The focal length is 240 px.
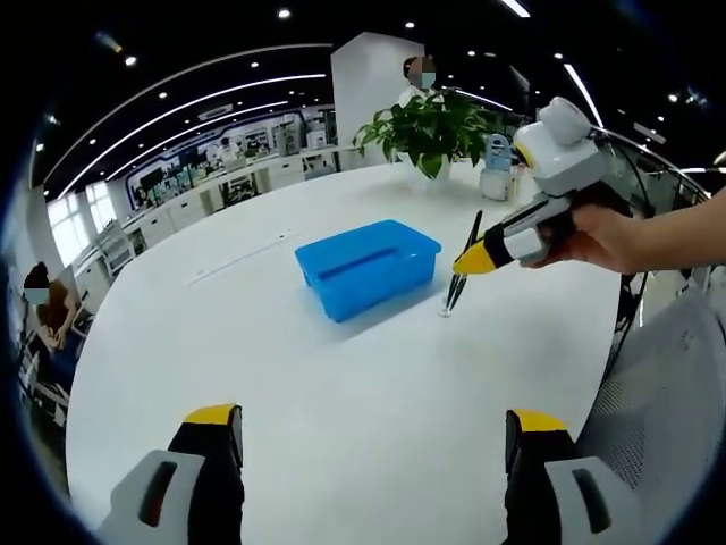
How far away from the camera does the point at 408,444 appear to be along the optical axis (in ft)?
0.55

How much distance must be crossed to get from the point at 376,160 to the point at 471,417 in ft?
9.65

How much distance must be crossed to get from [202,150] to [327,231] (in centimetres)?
523.6

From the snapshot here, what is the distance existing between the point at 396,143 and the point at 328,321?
519 mm

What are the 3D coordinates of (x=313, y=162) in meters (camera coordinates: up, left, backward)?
(2.142, 1.024, -3.465)

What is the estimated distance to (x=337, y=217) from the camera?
54.9 centimetres

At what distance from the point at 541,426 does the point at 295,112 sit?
5849 millimetres

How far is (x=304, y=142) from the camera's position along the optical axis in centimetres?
278.5

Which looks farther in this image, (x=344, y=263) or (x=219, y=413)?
(x=344, y=263)

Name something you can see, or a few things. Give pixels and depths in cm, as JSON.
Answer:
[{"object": "bright open-plan office", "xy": [228, 149], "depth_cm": 362.6}]

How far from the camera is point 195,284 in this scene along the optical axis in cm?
37.9

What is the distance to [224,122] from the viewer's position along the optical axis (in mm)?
3251

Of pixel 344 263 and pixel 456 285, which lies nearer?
pixel 456 285

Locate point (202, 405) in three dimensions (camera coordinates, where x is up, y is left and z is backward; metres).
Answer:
(-0.125, 0.190, -0.191)

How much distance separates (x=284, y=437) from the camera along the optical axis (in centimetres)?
17.4

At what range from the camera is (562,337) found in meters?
0.23

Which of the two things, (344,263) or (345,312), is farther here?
(344,263)

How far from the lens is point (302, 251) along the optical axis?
1.057 feet
